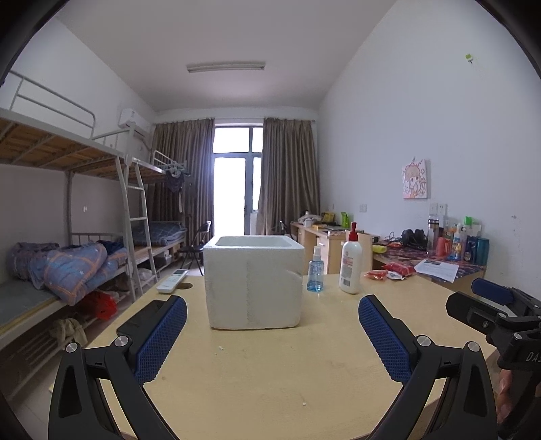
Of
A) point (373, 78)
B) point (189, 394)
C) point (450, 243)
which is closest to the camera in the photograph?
point (189, 394)

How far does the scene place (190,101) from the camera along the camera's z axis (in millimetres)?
3231

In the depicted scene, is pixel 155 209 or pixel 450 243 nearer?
pixel 450 243

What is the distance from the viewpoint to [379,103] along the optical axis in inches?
64.41

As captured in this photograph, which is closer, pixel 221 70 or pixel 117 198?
pixel 221 70

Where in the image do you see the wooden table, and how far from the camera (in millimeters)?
[270, 372], 256 millimeters

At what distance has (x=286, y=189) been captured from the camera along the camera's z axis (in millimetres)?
3811

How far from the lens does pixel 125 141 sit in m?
2.612

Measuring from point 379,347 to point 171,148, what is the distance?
437.3 centimetres

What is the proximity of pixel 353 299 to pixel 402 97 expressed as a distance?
5.987 feet

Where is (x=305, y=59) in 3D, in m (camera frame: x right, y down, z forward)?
(0.482, -2.525, 2.169)

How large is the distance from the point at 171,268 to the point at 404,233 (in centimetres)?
312.3

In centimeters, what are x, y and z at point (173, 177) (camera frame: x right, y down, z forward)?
(-142.7, -84.7, 269.5)

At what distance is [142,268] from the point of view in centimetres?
212.8

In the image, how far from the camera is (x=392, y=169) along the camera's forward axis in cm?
162.4

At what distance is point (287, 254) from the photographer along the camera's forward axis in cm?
35.9

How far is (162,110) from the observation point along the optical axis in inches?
132.97

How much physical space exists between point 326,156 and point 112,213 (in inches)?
145.02
